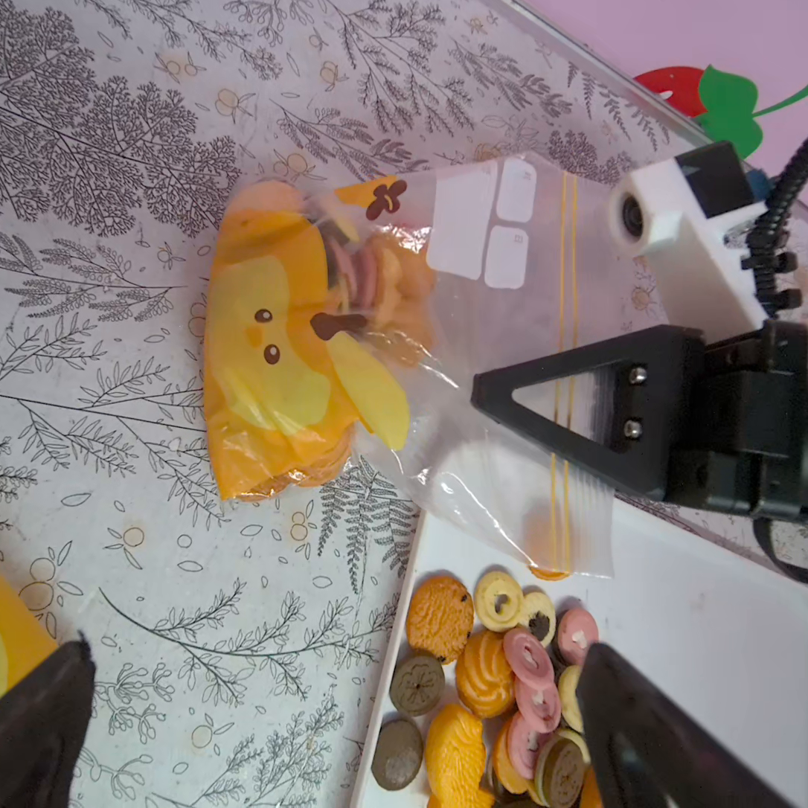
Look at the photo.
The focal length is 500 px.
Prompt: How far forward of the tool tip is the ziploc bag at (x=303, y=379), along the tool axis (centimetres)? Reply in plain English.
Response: 12.7 cm more.

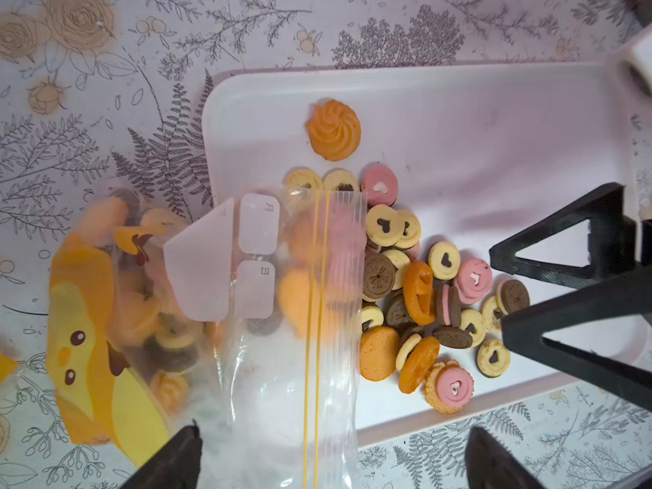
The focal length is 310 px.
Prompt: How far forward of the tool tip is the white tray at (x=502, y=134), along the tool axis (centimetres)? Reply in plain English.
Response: 22.7 cm more.

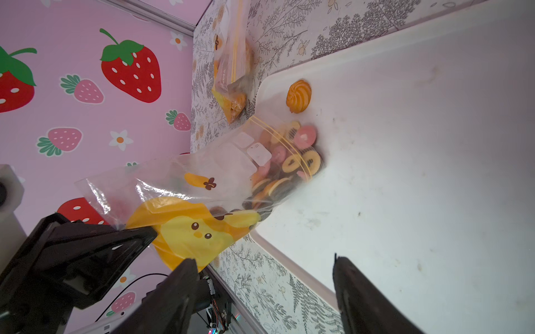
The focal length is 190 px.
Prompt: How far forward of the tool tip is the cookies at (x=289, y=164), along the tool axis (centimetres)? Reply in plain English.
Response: 14.1 cm more.

